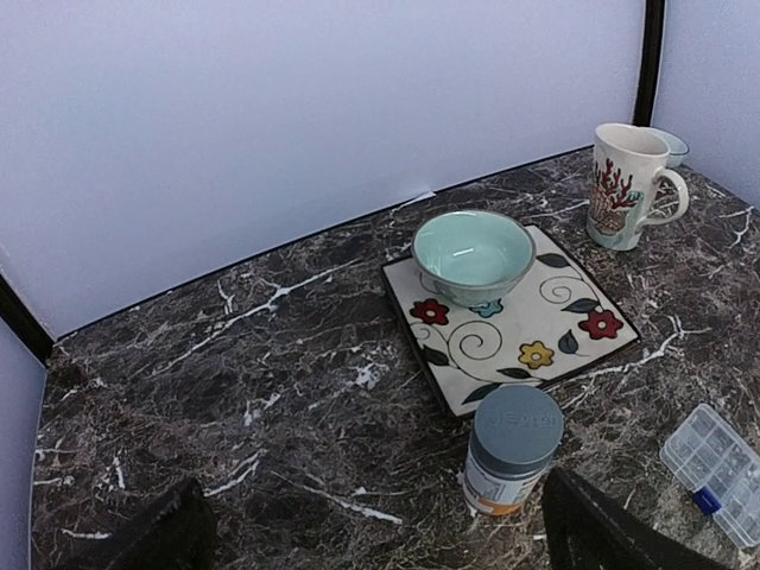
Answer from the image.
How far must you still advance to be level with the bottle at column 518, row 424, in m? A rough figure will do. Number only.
0.09

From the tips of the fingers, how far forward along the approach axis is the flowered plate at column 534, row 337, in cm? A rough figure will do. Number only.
25

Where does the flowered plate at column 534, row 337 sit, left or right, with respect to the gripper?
right

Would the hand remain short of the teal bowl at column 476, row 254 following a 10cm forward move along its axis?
yes

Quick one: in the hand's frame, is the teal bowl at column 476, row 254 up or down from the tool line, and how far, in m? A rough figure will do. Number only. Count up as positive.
-0.05

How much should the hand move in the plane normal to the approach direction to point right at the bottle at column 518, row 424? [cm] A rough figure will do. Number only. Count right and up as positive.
(8, -6)

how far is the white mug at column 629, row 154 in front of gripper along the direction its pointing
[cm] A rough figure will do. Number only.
32

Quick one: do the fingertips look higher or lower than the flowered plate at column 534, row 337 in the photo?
lower

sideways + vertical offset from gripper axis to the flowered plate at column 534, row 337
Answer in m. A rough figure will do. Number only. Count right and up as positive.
(0.15, -0.10)

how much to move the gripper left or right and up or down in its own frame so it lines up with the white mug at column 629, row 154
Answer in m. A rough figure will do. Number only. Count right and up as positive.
(0.27, 0.07)

